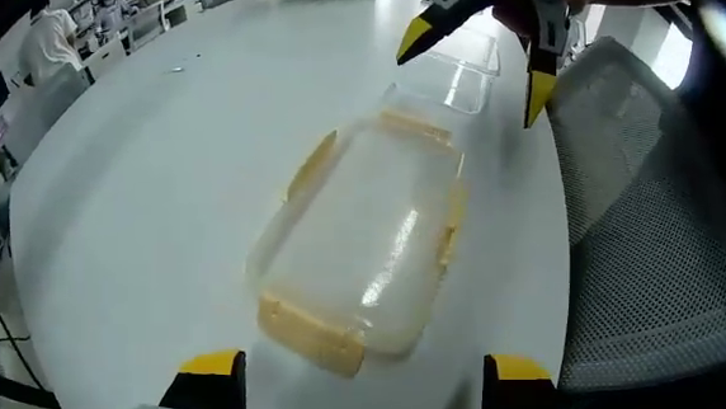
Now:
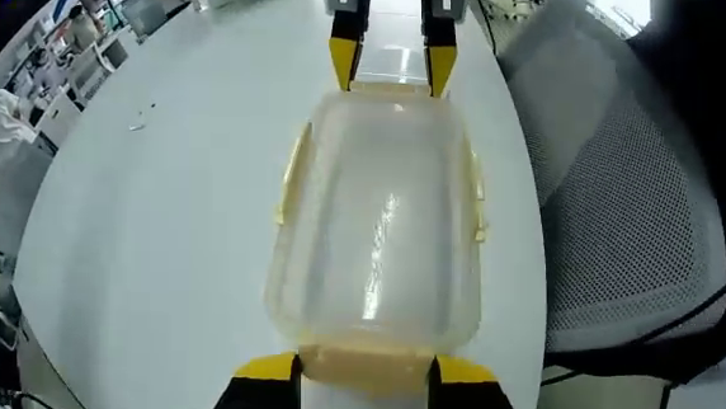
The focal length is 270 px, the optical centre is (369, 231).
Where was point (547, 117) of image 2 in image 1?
[584, 151]
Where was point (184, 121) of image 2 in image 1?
[224, 76]
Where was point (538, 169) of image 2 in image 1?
[569, 199]
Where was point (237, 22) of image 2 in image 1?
[300, 14]
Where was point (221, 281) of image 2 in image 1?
[200, 216]
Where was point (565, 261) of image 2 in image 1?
[591, 290]
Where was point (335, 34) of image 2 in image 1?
moved
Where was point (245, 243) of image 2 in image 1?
[241, 185]
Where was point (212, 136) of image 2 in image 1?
[245, 91]
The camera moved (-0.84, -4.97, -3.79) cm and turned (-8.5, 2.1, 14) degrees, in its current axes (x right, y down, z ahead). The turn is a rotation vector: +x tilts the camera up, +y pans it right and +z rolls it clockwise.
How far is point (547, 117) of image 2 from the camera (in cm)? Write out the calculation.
In image 1: (584, 151)
Lens distortion: too large to triangulate
Depth ~ 27.3 cm
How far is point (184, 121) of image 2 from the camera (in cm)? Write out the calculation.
In image 1: (224, 76)
Lens distortion: too large to triangulate
Depth ~ 30.6 cm
